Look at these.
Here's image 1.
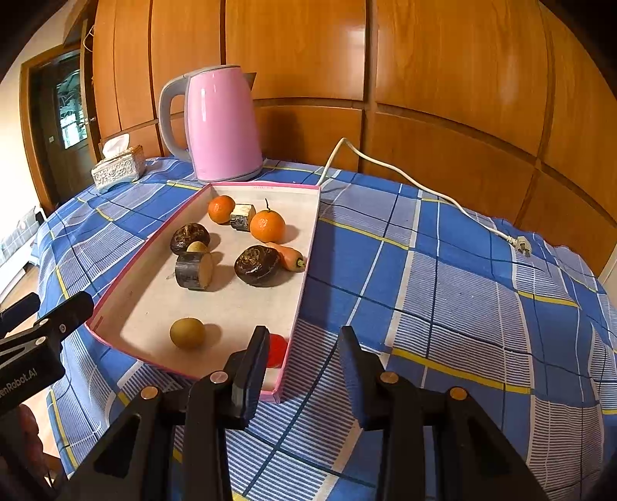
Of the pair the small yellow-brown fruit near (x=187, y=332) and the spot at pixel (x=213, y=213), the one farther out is the spot at pixel (x=213, y=213).
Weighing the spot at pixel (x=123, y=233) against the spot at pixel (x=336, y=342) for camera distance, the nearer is the spot at pixel (x=336, y=342).
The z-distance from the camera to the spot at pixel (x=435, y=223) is 0.333 m.
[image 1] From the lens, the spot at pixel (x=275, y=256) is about 0.220 m away.
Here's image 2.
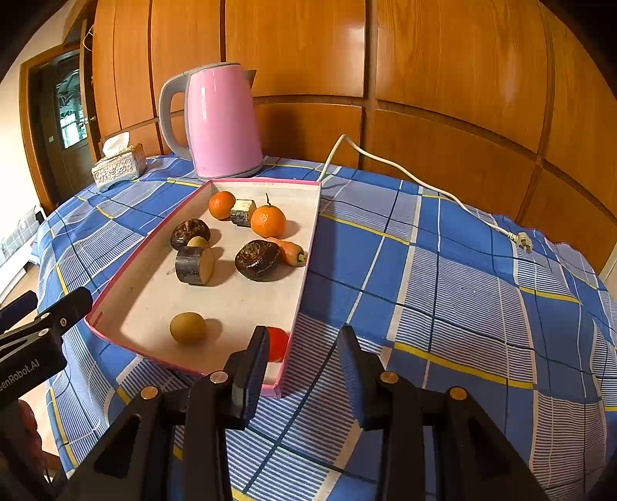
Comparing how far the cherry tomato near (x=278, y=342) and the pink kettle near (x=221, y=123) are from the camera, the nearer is the cherry tomato.
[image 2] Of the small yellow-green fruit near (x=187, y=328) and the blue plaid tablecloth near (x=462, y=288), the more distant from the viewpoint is the blue plaid tablecloth.
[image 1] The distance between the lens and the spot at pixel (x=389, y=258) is 0.271 m.
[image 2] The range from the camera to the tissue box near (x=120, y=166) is 0.504 m.
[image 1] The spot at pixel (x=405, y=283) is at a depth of 0.241 m.
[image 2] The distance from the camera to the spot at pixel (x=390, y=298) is 0.218 m.
